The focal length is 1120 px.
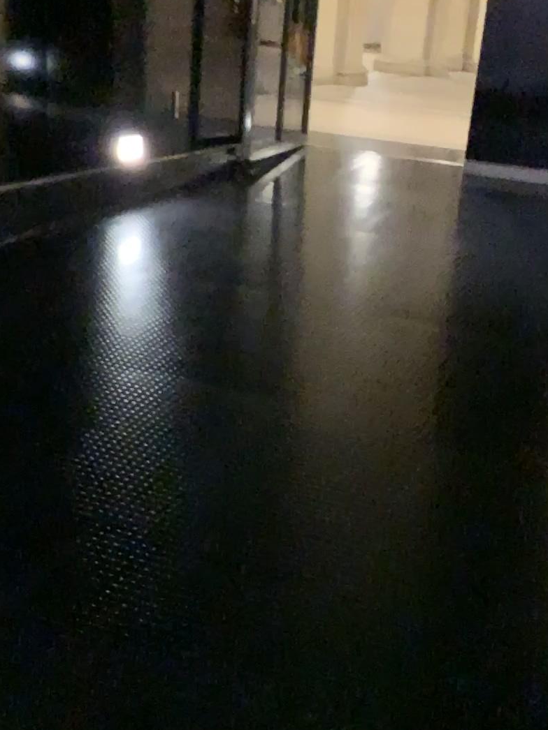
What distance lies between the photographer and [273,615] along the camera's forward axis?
9.02ft

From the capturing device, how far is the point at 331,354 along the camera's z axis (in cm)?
446

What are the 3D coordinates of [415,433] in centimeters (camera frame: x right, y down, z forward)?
(49, 23, 382)

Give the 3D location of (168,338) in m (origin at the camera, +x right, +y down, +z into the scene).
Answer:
(-0.43, -0.11, 4.55)

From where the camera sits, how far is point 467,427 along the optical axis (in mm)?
3865

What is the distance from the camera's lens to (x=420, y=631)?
2725 mm

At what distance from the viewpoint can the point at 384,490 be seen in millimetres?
3416

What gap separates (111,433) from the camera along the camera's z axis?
3699 millimetres

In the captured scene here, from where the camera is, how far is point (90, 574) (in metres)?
2.88

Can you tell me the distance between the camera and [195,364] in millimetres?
4309

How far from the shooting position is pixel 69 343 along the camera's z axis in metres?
4.44
